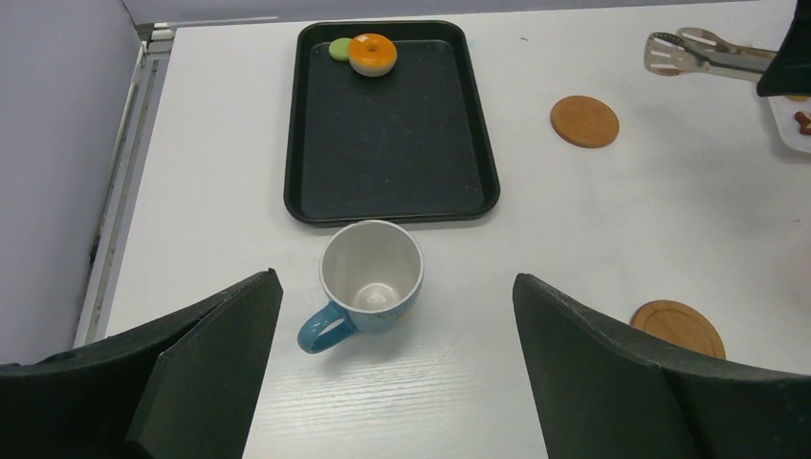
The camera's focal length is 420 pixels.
Prompt: In mm, what is the displacement from the camera's optical center to the blue cup? Use the axes x right, y down, z forward.
Response: -36, 31, 396

